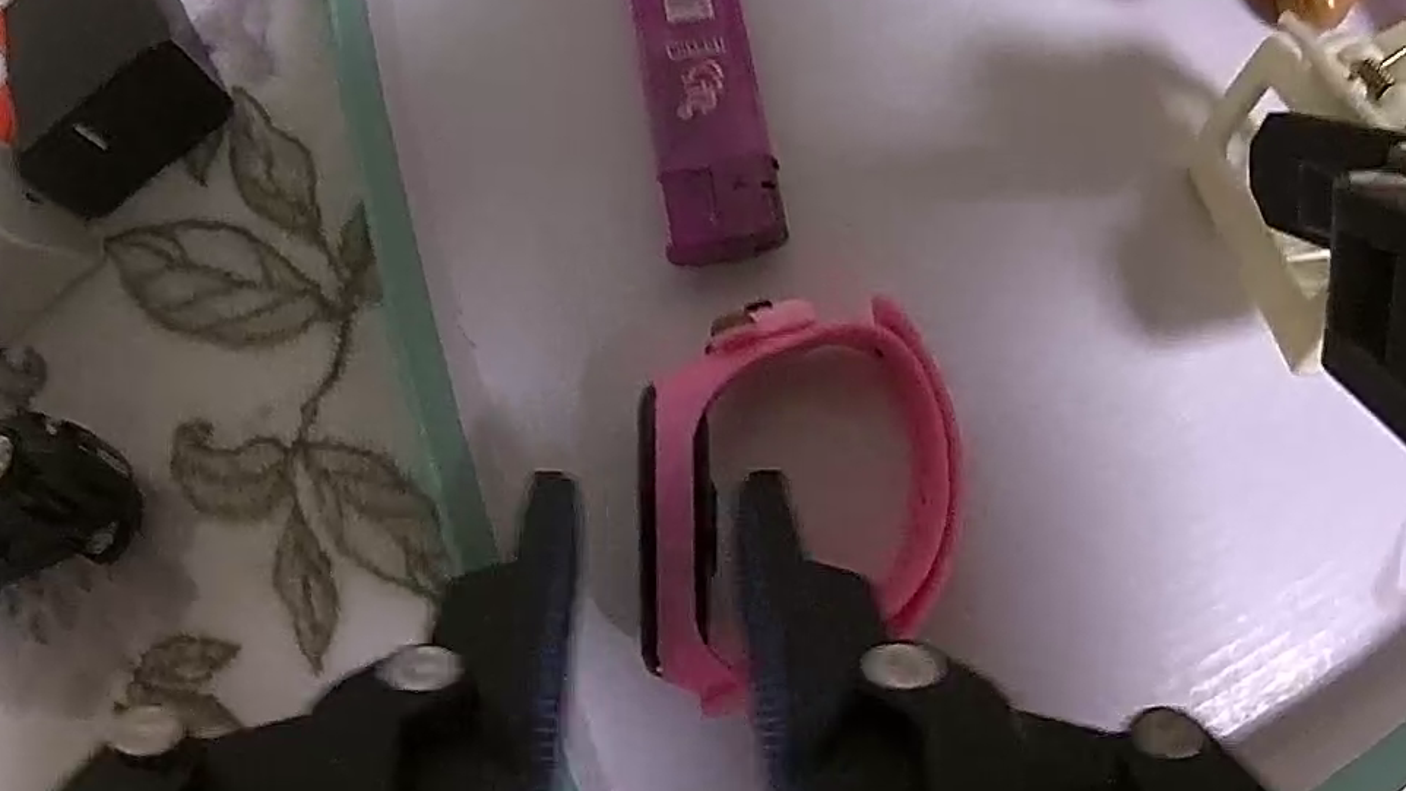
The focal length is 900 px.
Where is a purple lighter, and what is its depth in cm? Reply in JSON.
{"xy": [700, 65], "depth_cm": 15.3}
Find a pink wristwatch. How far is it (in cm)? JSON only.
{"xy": [800, 432], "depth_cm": 14.6}
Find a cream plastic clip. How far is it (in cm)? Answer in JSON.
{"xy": [1288, 301], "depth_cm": 12.0}
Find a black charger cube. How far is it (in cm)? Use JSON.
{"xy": [110, 91], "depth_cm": 14.8}
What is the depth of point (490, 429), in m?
0.151
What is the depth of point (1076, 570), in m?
0.136
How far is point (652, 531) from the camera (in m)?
0.126
